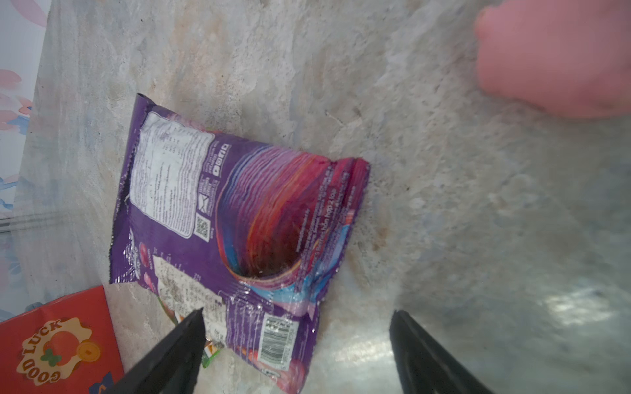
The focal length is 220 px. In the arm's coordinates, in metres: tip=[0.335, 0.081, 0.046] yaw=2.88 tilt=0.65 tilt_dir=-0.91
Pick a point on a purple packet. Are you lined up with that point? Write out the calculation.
Purple packet: at (235, 214)
Where the gripper would land if it went straight down: (311, 307)
Offset right in the image ≈ -0.035 m
Offset up in the image ≈ 0.041 m
Image right, in the arm's axes = (cos(yaw), sin(yaw)) = (cos(2.88), sin(2.88)) = (-0.966, 0.259)
Image up, in the arm's axes = (-sin(yaw), cos(yaw)) = (-0.259, -0.966)
Move = offset right · image right + offset up · image up = -0.035 · (-0.966, 0.259) + 0.041 · (-0.259, -0.966) = (0.023, -0.049) m
Target = tip + move = (0.335, 0.081) + (0.023, -0.049) = (0.358, 0.032) m
Length of the move = √(0.023² + (-0.049)²) = 0.054 m
Lined up (within 0.02 m)? 0.054 ≥ 0.02, so no
